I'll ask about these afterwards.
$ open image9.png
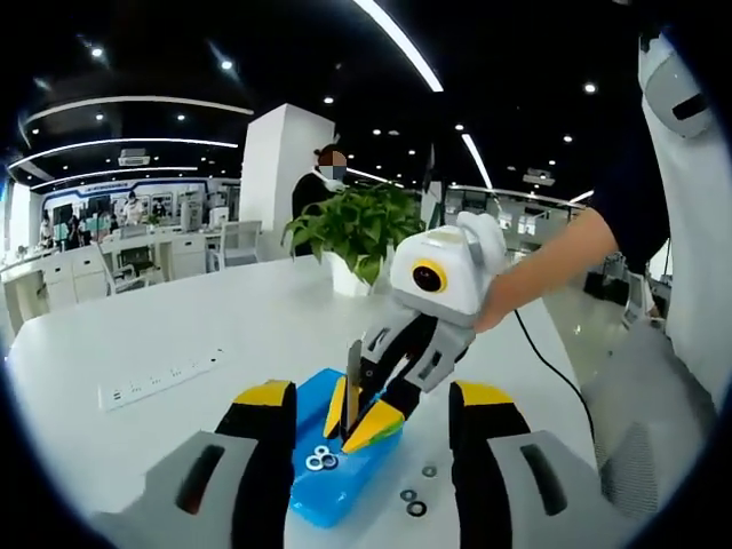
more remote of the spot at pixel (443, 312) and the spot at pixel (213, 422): the spot at pixel (213, 422)
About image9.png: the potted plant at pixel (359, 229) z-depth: 588 mm
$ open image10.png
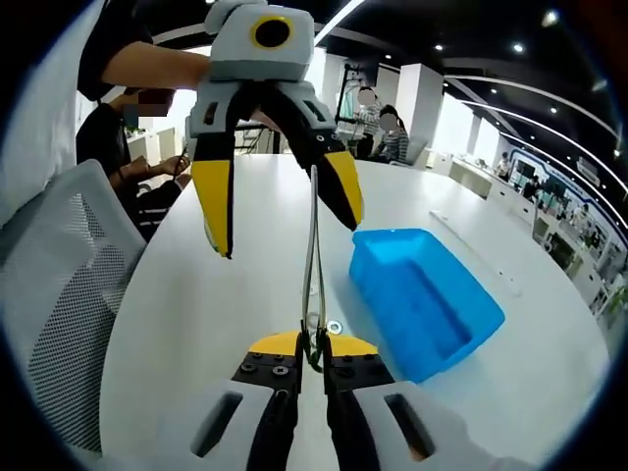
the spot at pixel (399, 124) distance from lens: 1866 mm
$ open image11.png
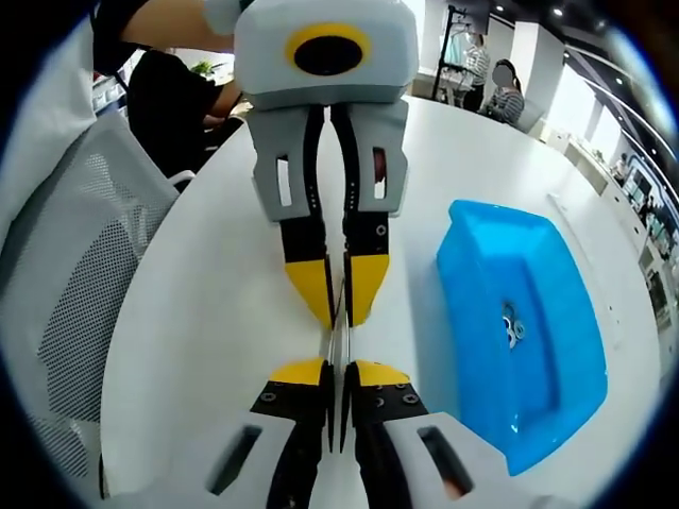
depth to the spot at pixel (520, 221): 138 mm
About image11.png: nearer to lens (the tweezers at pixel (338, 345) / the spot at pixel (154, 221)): the tweezers at pixel (338, 345)
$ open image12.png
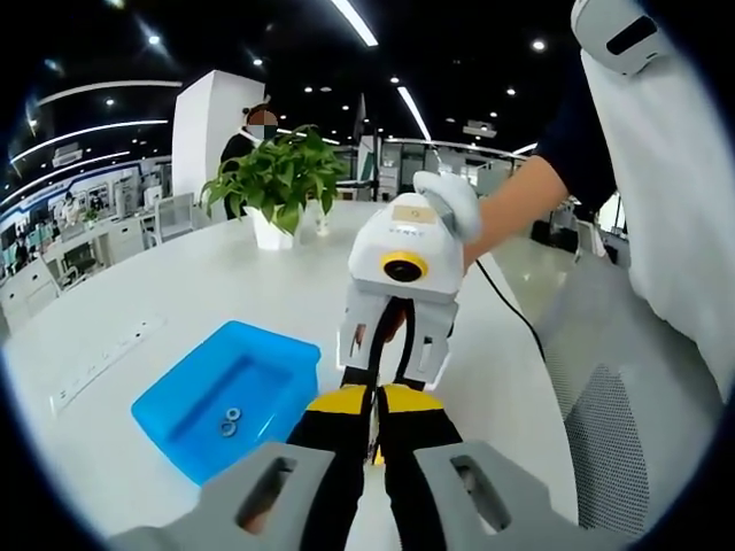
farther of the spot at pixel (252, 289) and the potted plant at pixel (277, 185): the potted plant at pixel (277, 185)
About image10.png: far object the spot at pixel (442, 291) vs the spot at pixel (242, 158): the spot at pixel (242, 158)
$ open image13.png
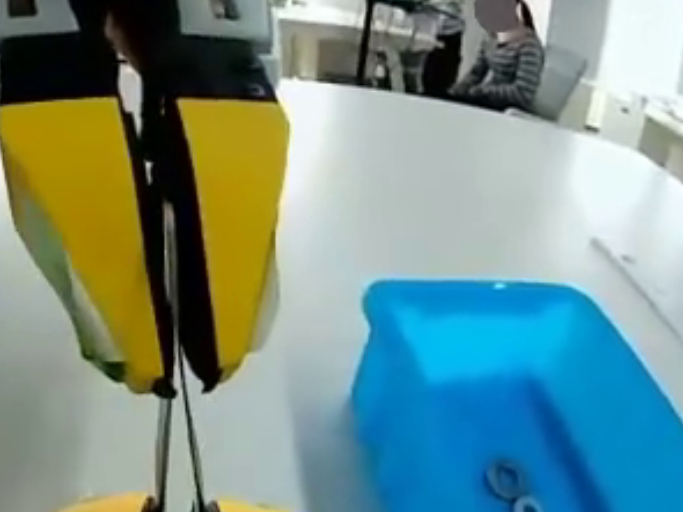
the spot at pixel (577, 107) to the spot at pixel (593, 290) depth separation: 3388 mm
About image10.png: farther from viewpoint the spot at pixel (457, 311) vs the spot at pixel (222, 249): the spot at pixel (457, 311)
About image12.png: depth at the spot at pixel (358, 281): 172 mm
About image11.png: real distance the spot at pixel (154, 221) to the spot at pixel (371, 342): 261 mm
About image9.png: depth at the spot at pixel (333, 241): 597 mm
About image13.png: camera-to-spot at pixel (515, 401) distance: 220 mm
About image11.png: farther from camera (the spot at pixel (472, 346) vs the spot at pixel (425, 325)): the spot at pixel (425, 325)
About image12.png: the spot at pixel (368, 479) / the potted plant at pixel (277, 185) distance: 568 mm
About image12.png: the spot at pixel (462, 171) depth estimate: 5021 mm
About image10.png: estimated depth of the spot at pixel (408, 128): 3384 mm
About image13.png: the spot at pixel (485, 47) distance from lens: 2076 mm
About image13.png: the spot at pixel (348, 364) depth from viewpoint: 220 mm
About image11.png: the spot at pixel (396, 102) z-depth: 93 mm
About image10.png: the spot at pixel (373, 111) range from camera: 2053 mm
